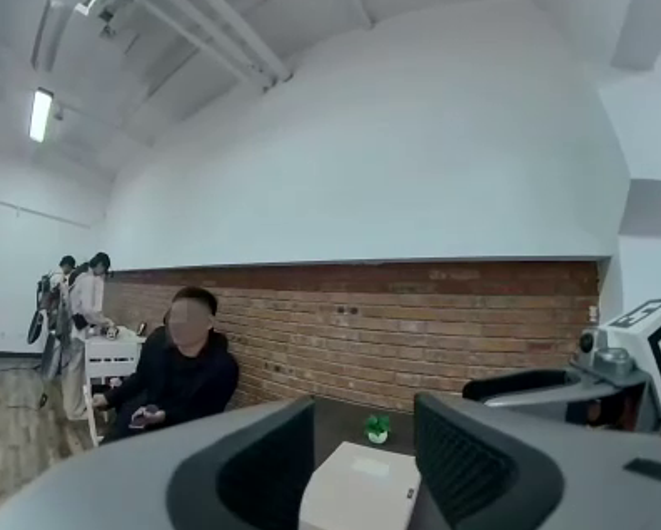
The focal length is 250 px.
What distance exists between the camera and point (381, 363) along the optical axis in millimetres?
1081

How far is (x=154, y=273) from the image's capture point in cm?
240.5

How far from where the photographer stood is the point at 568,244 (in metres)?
0.659

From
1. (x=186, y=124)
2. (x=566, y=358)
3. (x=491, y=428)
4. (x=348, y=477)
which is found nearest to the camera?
(x=491, y=428)

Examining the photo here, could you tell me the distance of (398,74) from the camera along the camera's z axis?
3.728 ft

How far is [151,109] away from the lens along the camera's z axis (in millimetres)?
2265

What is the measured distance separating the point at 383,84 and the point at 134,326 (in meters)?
3.365

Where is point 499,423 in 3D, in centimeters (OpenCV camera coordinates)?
(5.8, 5.6, 6.7)

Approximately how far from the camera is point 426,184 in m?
0.970

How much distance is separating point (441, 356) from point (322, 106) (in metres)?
1.482

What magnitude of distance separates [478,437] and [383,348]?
1.091 meters

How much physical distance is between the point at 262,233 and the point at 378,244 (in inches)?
27.21

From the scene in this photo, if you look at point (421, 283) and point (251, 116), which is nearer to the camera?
point (421, 283)

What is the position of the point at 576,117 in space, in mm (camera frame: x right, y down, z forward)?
(992, -628, 663)

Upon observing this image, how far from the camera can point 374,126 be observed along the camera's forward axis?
1149 millimetres

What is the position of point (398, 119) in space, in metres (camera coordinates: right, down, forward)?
(0.311, -0.706, 1.088)

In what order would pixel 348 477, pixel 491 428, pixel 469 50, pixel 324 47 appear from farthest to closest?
1. pixel 324 47
2. pixel 469 50
3. pixel 348 477
4. pixel 491 428

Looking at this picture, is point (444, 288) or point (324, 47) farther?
point (324, 47)

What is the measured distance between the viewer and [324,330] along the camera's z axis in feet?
4.138

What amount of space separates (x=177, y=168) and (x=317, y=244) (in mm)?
1936

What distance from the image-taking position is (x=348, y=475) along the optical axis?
1.611 feet

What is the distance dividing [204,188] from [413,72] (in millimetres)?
1634
